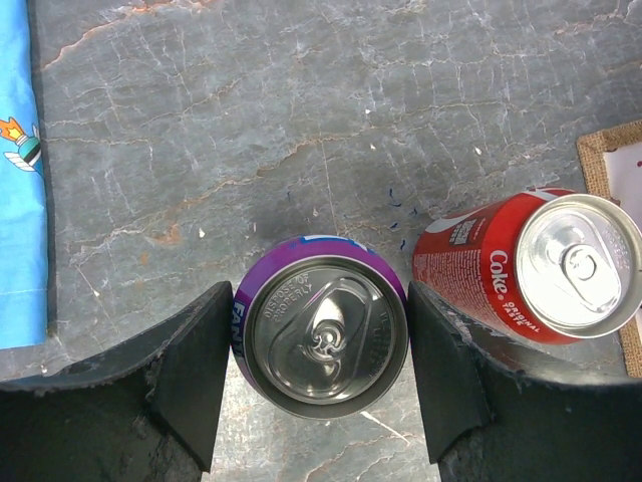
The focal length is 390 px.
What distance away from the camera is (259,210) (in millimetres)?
248

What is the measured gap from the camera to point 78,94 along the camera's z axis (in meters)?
0.243

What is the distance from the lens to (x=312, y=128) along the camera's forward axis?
255 mm

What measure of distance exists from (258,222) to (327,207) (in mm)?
45

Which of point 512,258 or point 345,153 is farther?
point 345,153

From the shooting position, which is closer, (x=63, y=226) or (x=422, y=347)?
(x=422, y=347)

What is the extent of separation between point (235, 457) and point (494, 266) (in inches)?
7.57

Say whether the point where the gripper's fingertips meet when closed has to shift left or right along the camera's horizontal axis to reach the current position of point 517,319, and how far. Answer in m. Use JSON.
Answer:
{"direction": "right", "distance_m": 0.076}

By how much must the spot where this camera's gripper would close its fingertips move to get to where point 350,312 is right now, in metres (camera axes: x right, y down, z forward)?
(0.010, 0.004, -0.023)

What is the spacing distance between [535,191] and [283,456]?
0.206 m

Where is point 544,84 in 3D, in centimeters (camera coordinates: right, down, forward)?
(15.2, -10.9, 27.1)

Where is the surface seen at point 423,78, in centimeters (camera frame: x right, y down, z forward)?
(6.5, -10.9, 26.4)

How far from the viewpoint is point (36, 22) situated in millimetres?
243

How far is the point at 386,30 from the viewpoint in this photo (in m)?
0.263

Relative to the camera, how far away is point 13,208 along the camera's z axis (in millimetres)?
225

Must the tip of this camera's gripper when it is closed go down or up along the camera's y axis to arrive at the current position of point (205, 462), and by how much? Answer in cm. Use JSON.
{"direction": "down", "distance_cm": 4.1}

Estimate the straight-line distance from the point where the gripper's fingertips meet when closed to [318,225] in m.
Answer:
0.106

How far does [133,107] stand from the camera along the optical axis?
0.804 feet

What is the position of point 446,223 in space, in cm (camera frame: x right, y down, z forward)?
(6.6, -0.9, 21.4)

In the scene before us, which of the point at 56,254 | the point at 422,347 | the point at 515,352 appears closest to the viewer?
the point at 515,352

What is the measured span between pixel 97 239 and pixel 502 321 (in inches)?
9.01

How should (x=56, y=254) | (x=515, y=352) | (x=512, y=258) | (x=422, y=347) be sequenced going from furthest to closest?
1. (x=56, y=254)
2. (x=512, y=258)
3. (x=422, y=347)
4. (x=515, y=352)

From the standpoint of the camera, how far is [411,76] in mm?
263

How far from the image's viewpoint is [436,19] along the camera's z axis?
26.7 centimetres

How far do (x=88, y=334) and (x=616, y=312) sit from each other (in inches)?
10.62

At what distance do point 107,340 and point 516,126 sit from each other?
0.299 metres

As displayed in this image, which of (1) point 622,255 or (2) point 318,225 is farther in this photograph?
(2) point 318,225
